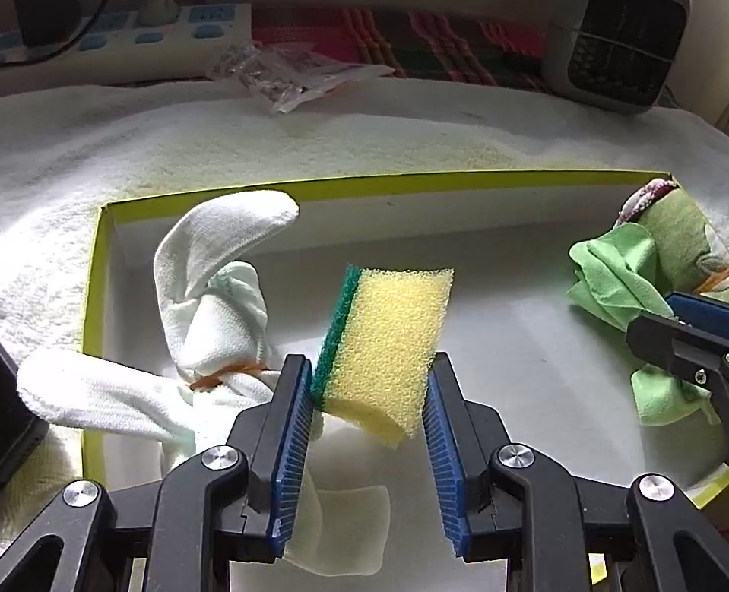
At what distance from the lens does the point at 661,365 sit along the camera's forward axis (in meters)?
0.15

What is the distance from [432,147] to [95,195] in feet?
0.55

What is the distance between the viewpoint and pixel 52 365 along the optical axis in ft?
0.32

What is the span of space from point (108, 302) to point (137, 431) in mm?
53

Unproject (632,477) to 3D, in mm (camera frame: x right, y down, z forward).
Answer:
(100, 71, 148)

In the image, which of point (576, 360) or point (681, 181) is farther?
point (681, 181)

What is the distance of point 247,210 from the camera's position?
0.384ft

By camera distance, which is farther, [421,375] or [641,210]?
[641,210]

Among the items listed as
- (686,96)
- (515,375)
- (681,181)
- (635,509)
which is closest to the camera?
(635,509)

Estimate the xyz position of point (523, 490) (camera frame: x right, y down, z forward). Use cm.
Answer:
(2.7, 3.4, 7.3)

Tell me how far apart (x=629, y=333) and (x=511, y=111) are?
0.644 ft

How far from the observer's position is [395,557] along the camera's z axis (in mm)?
125

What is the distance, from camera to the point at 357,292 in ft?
0.41

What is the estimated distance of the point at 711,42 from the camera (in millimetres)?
442

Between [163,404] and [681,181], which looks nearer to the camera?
[163,404]

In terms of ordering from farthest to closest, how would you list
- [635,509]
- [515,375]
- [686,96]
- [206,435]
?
1. [686,96]
2. [515,375]
3. [206,435]
4. [635,509]

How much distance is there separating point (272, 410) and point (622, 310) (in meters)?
0.14

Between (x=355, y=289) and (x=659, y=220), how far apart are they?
0.472 feet

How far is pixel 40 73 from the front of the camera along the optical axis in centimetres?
22.5

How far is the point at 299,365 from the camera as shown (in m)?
0.11

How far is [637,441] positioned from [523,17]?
43.5 cm

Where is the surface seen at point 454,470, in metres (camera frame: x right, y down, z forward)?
(0.016, 0.031, 0.079)

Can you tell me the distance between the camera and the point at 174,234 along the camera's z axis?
0.395 feet
